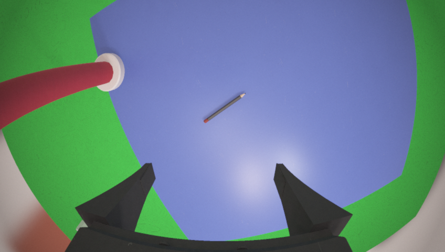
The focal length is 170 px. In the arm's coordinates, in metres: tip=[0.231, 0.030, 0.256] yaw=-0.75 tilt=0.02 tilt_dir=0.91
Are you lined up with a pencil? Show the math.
Pencil: at (223, 108)
Spot straight below the gripper: (220, 102)
Gap right in the picture ≈ 0.007 m
Gap up in the picture ≈ -0.011 m
Picture right, in the arm's axes = (cos(yaw), sin(yaw)) = (cos(-0.75), sin(-0.75)) = (0.732, -0.682)
Picture up, in the arm's axes = (-sin(yaw), cos(yaw)) = (0.682, 0.732)
Move = gap right * picture right + gap up * picture up = 0.007 * (0.732, -0.682) + (-0.011) * (0.682, 0.732) = (-0.002, -0.013) m
New position = tip + move = (0.231, 0.030) + (-0.002, -0.013) = (0.229, 0.017) m
Distance to move = sqrt((-0.002)^2 + (-0.013)^2) = 0.013 m
Lined up (within 0.02 m)? 0.013 < 0.02, so yes
